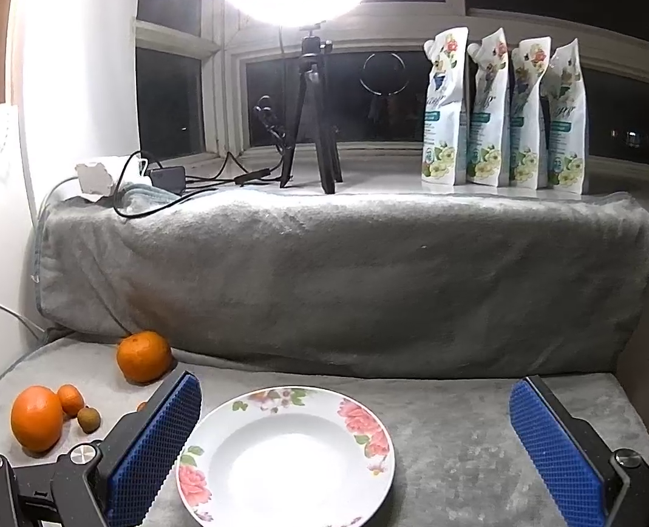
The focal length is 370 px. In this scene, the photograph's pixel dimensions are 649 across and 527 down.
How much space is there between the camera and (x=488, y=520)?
0.217m

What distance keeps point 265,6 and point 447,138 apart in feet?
0.999

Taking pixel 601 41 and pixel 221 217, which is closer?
pixel 221 217

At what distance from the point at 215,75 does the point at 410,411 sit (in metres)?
1.109

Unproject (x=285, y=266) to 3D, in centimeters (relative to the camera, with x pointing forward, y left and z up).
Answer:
(37.8, 4.0, -0.3)

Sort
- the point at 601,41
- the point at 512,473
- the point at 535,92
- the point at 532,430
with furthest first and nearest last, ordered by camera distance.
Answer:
1. the point at 601,41
2. the point at 535,92
3. the point at 512,473
4. the point at 532,430

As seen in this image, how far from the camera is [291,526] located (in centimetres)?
22.8

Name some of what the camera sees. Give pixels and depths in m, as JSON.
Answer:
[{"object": "flowered white plate", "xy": [284, 461], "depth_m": 0.297}, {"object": "tripod", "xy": [313, 77], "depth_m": 0.435}]

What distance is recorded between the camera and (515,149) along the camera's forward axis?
468mm

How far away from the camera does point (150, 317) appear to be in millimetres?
464

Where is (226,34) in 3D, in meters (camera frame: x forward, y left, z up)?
(1.010, 0.325, 0.729)

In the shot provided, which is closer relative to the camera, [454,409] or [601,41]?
[454,409]

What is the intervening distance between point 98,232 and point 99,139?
0.964 feet

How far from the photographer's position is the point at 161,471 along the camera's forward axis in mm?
80

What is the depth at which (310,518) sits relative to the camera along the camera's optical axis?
235 millimetres

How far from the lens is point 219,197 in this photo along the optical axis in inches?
15.92

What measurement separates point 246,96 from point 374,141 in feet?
1.475

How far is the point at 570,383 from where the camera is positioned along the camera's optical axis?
340 millimetres
